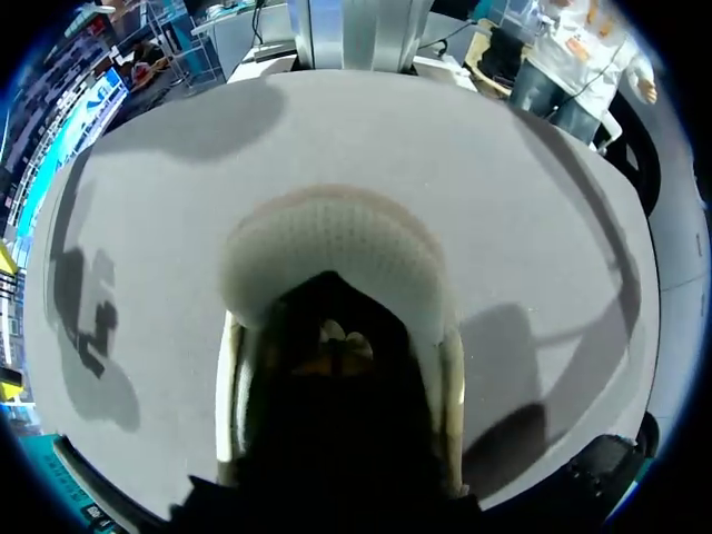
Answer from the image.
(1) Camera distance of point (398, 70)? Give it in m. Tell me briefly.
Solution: Looking through the camera, point (398, 70) is about 0.465 m away.
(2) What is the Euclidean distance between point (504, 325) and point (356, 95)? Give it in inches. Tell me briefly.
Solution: The Euclidean distance from point (504, 325) to point (356, 95) measures 9.9 in.
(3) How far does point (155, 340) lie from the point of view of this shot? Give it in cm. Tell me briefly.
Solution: The distance between the lens and point (155, 340) is 13.3 cm.
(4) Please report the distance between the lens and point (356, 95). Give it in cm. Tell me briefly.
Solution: The z-distance from the camera to point (356, 95) is 19.7 cm.
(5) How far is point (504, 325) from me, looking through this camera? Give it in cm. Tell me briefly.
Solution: The distance from the camera to point (504, 325) is 14.5 cm.
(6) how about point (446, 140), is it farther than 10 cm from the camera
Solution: Yes
